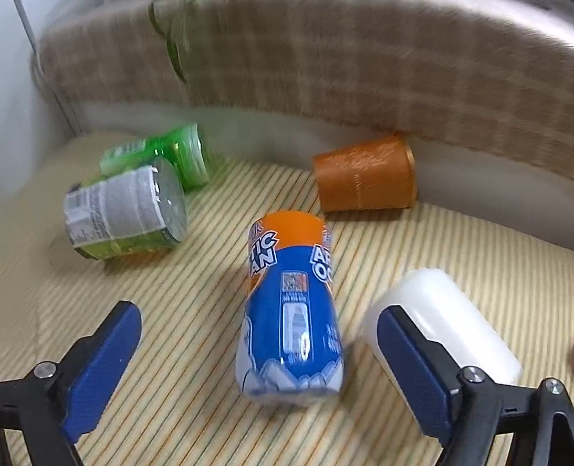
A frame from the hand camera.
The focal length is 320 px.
please estimate depth for the surface at (211, 357)
Answer in m. Use a full sentence.
Looking through the camera, the surface at (211, 357) is about 0.227 m away.
Relative to the camera, is the surface at (109, 432) farther off than the surface at (438, 254)?
No
How far do you reckon the surface at (287, 347) is from the surface at (333, 363), in m? Use a full sentence.
The distance from the surface at (287, 347) to the surface at (333, 363) is 0.029 m.
Which one is less deep in the scene, the surface at (423, 77) or the surface at (299, 207)? Use a full sentence.
Between the surface at (423, 77) and the surface at (299, 207), the lens is nearest to the surface at (423, 77).
What's the distance to the surface at (333, 363) from the camera position, in m? Use a full sentence.
Measured from the camera, the surface at (333, 363) is 0.170 m away.
distance the surface at (299, 207) and the surface at (423, 77)
Answer in m. Use a full sentence.
Measured point to point, the surface at (299, 207) and the surface at (423, 77) are 0.167 m apart.
